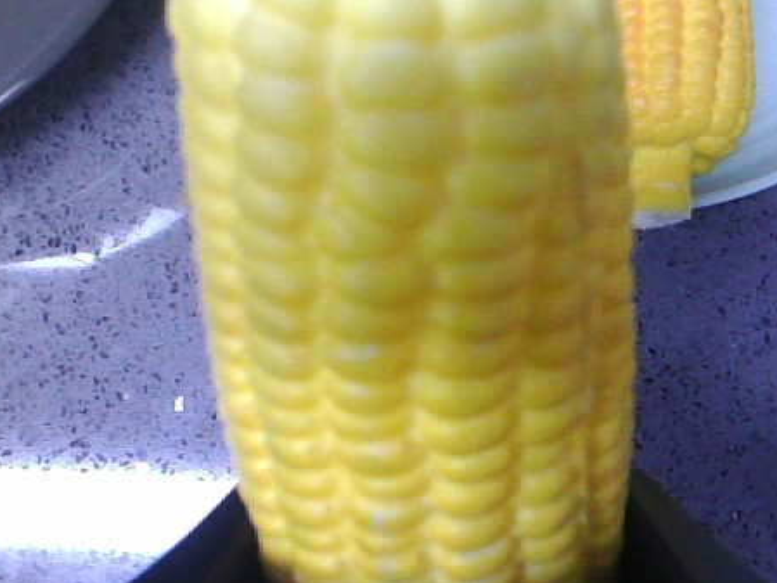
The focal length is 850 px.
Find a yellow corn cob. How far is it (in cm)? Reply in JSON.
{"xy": [404, 94], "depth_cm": 6.5}
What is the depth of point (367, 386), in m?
0.08
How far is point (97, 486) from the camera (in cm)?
23.9
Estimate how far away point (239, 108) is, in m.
0.07
